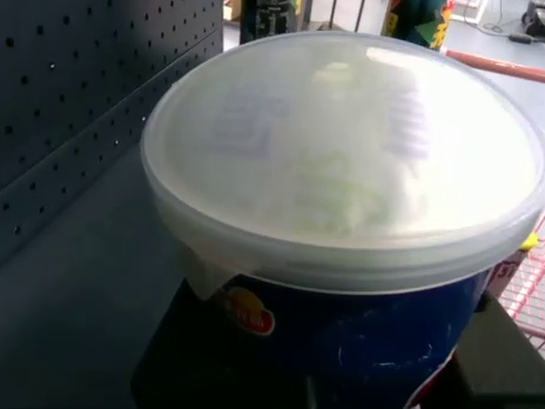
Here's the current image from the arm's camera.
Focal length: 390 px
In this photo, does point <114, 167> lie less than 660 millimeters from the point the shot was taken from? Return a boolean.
true

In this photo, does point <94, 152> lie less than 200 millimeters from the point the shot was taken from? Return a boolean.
false

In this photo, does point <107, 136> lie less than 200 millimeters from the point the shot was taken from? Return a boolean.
false

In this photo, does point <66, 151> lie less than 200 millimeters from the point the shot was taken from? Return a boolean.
false

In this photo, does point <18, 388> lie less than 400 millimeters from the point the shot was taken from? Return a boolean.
true

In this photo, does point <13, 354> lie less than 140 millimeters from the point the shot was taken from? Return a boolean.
false

